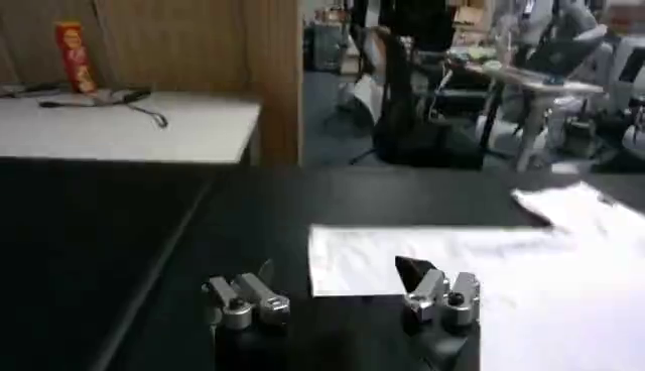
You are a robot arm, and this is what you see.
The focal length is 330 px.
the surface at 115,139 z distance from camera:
790 millimeters
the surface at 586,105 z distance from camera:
1968 millimeters
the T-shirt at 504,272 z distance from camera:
414 millimeters
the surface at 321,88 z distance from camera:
5089 millimeters
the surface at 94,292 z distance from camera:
366 millimeters
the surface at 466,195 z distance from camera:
590 millimeters
